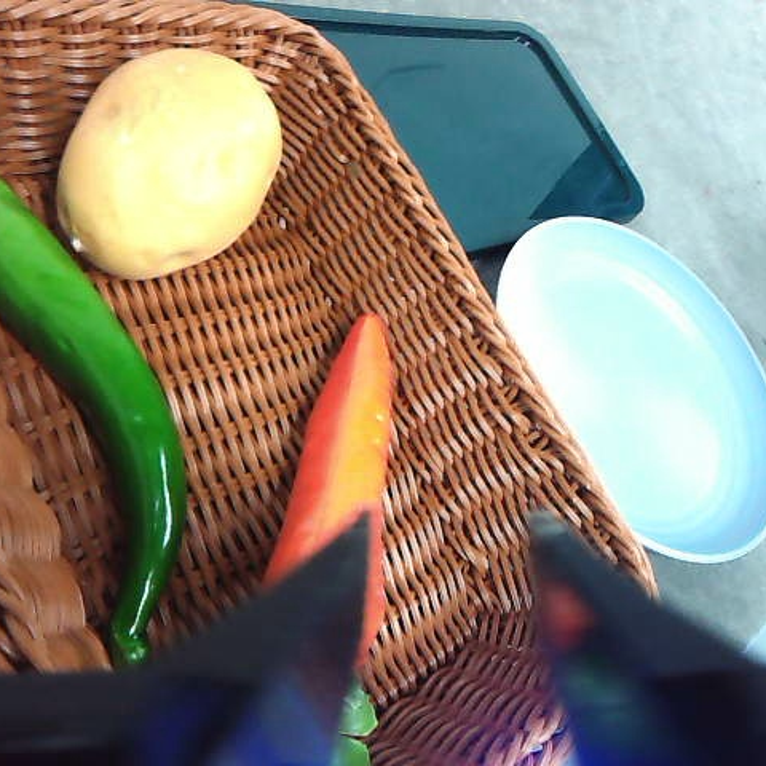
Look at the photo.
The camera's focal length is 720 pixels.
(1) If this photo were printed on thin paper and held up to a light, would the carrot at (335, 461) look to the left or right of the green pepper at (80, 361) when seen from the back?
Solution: left
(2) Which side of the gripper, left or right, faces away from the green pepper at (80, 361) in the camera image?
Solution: right
